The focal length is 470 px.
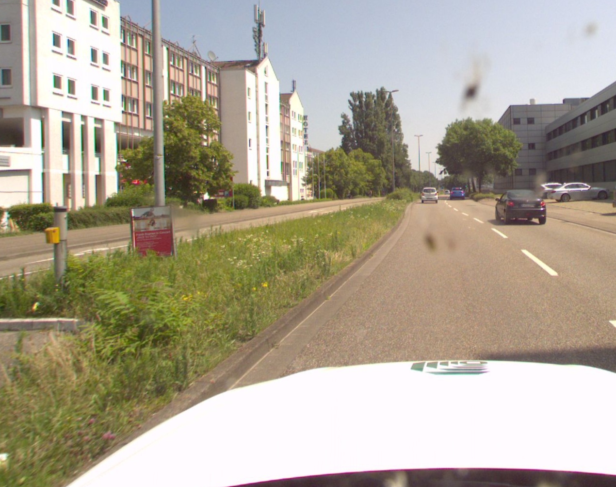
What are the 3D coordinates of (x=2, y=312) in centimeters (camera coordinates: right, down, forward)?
(-360, 77, 737)

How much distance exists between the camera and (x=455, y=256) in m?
10.2

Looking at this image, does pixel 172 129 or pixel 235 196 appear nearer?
pixel 172 129

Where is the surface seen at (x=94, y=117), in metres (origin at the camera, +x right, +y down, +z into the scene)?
(-15.54, -9.80, 41.36)

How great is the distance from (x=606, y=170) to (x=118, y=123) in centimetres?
4675

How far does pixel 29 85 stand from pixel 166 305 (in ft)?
123

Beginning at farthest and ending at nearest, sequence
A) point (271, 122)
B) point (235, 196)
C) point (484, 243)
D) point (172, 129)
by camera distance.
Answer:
point (271, 122) > point (235, 196) > point (172, 129) > point (484, 243)

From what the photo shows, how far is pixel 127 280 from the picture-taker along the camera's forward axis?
6.55 m

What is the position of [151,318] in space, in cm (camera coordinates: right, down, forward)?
(-118, 57, 449)

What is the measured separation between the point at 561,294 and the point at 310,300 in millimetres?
3387

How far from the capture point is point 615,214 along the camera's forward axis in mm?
18363

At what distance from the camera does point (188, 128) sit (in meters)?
37.6

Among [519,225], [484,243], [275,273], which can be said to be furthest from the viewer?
[519,225]

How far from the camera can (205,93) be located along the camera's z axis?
57.5 metres

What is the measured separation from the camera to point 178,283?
6880 millimetres

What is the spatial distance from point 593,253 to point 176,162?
32509mm

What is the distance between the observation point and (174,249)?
362 inches

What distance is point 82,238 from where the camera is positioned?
77.7 feet

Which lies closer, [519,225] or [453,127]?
[519,225]

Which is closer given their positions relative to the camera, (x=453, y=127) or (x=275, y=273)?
(x=275, y=273)

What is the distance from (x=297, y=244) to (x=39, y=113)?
110ft

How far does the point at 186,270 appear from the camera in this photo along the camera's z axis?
23.2ft

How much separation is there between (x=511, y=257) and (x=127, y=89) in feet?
141
